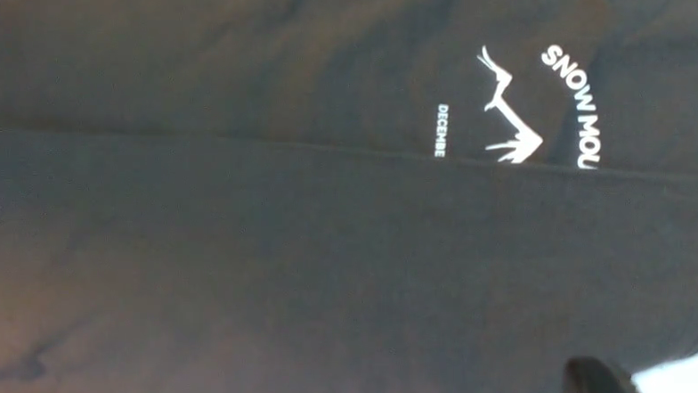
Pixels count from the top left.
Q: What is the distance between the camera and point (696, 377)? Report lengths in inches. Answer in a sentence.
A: Along the camera's viewing axis, point (696, 377) is 12.7 inches out.
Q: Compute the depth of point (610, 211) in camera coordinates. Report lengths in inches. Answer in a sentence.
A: Point (610, 211) appears at a camera distance of 13.5 inches.
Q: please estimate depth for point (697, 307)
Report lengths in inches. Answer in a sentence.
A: Point (697, 307) sits 12.9 inches from the camera.
